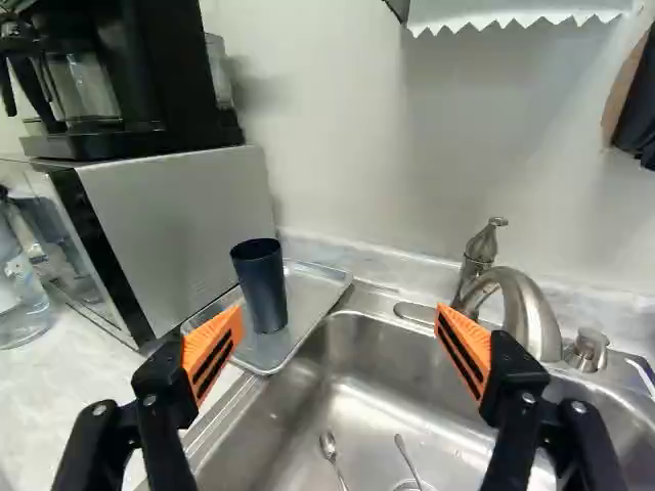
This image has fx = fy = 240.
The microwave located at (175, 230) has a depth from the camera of 0.413 meters.
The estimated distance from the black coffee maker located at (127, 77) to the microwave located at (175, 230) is 0.241 meters.
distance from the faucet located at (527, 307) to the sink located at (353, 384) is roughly 0.432 meters
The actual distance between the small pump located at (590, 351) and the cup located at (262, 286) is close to 0.543 meters.
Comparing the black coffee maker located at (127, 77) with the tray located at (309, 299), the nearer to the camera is the black coffee maker.
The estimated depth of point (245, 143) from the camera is 0.550 meters.
